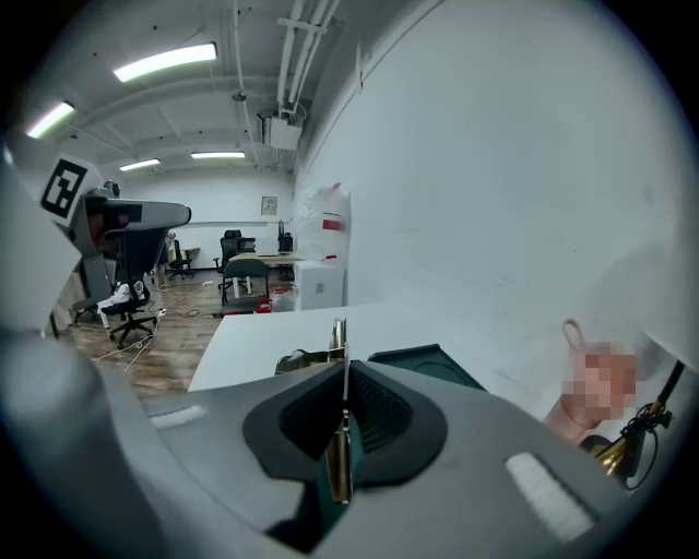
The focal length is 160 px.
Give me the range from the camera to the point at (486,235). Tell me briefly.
32.2 cm.
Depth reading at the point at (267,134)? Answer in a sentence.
That's 230.4 cm.
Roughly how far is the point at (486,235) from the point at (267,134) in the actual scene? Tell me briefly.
Close to 375.6 cm.
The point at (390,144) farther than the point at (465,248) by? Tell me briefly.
Close to 23.0 cm.
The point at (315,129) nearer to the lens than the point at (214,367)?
nope
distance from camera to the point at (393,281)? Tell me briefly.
Estimated at 66.3 cm.
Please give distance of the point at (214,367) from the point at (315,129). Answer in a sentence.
My estimate is 318.4 cm.
